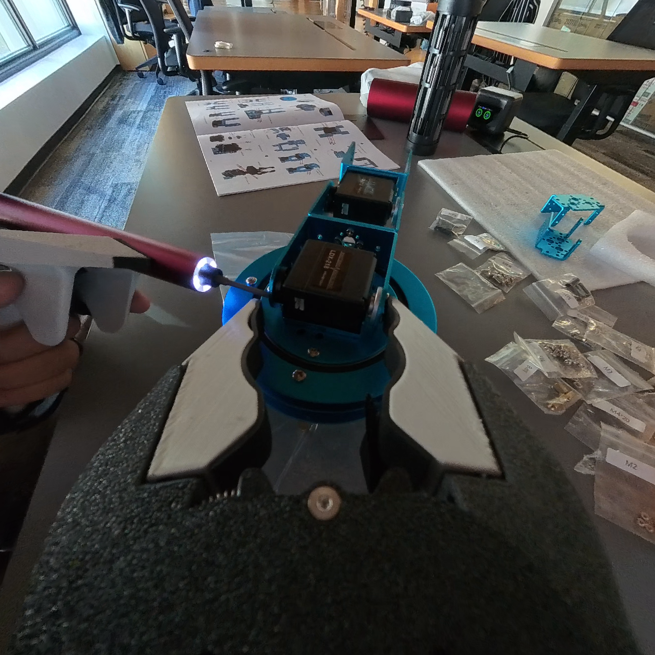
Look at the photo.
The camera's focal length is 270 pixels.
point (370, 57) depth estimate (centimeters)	95
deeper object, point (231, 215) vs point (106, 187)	point (106, 187)
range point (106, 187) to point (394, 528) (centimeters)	247
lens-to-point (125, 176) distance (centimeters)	191
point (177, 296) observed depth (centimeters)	26
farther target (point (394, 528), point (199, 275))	point (199, 275)
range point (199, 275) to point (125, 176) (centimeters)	244
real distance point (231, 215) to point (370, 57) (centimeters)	104
